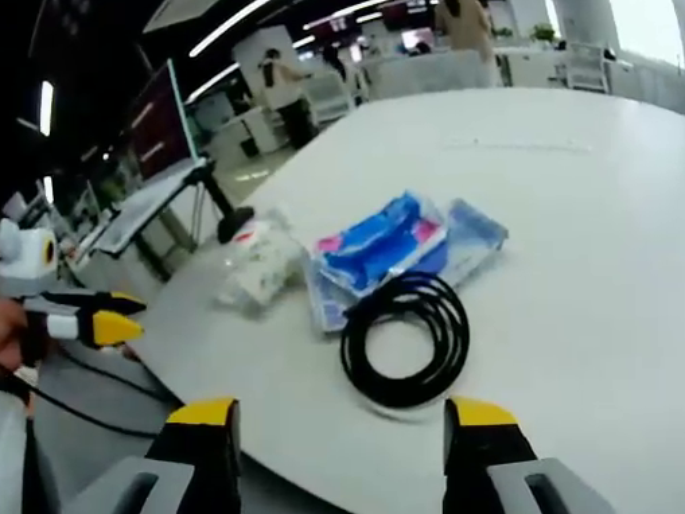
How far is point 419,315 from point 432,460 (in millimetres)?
124

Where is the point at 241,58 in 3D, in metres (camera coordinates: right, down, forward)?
(-1.621, -3.356, 3.707)

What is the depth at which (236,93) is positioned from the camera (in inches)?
160.86

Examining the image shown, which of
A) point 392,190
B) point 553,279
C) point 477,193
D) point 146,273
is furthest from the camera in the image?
point 146,273

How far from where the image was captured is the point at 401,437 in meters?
0.17

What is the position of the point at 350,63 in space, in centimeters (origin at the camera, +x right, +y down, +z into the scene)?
(13.0, -250.6, 308.5)

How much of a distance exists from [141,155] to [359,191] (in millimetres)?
622

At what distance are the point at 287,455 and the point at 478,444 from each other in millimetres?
178

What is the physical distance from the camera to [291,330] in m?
0.29

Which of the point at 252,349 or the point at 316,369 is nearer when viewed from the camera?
the point at 316,369

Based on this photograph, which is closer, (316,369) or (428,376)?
(428,376)

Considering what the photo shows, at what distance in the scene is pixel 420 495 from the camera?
133mm

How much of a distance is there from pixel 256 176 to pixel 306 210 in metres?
3.35

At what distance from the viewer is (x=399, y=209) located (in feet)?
1.00

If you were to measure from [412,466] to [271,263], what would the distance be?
0.796 ft

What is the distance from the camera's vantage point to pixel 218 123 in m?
4.18

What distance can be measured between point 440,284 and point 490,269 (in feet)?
0.23

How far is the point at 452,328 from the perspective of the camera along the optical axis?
0.21 m

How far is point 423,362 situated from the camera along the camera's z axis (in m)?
0.21

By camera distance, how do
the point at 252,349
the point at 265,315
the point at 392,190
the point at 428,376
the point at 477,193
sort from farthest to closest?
the point at 392,190 > the point at 477,193 > the point at 265,315 > the point at 252,349 > the point at 428,376

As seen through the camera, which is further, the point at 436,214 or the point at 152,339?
the point at 152,339

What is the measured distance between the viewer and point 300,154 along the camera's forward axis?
791 millimetres

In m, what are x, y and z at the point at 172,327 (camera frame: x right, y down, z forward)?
(-0.259, 0.105, 0.373)
